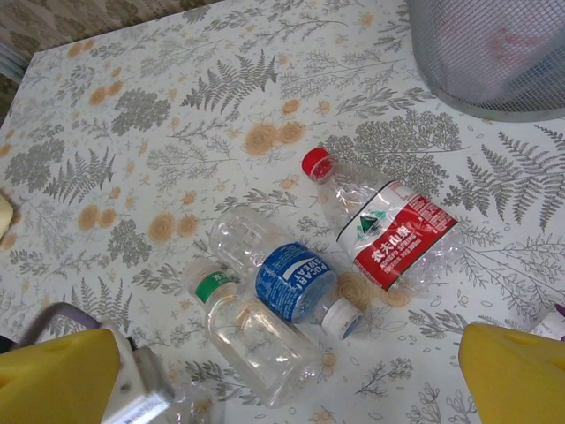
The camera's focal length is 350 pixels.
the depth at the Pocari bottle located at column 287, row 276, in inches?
Approx. 11.5in.
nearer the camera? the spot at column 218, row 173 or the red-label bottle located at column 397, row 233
The red-label bottle located at column 397, row 233.
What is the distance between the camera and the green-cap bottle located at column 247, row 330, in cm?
Approx. 29.7cm.
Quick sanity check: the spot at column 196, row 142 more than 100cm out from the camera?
Nope.
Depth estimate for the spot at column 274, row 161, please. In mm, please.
Approx. 417mm.
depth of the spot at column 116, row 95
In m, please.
Approx. 0.589m.
